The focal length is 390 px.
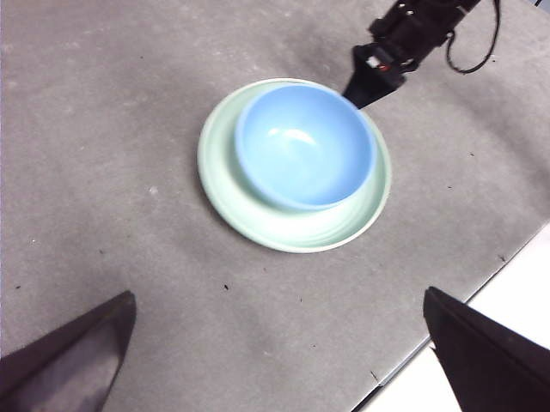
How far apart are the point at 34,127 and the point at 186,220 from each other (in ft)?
0.686

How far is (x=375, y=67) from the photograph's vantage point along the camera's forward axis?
42.6 cm

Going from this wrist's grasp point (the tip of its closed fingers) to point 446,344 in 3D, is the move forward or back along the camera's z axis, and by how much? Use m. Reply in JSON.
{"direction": "back", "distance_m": 0.017}

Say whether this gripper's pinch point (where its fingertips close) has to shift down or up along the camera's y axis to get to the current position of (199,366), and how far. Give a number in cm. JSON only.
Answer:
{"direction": "down", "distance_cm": 10.7}

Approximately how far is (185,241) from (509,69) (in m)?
0.631

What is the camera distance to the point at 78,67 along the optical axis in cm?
50.4

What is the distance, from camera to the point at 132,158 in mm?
441

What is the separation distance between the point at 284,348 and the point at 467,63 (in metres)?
0.576

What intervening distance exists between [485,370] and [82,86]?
0.528 metres

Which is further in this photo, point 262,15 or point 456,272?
point 262,15

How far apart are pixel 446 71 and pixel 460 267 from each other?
1.189ft

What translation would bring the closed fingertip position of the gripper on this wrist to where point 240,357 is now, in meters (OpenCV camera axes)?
(-0.037, 0.103, 0.221)

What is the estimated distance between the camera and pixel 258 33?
0.612 metres

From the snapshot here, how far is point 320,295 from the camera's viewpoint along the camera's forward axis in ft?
1.274

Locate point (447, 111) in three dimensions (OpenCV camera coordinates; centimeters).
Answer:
(24.8, -14.3, 58.7)

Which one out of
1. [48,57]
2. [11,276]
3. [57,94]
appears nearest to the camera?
[11,276]

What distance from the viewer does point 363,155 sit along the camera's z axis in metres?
0.431

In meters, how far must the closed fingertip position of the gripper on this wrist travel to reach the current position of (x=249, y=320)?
0.253

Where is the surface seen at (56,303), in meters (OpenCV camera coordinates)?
(-0.197, 0.085, 0.343)

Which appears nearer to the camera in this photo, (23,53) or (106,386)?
(106,386)

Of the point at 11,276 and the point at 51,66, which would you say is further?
the point at 51,66

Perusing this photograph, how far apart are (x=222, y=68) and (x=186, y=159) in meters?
0.175

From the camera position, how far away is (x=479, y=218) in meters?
0.481

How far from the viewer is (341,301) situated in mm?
389

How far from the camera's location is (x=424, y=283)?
417 millimetres

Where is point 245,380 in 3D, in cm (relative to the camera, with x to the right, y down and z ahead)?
(-3.1, 14.9, 33.5)

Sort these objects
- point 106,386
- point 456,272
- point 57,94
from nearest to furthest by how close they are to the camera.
1. point 106,386
2. point 456,272
3. point 57,94
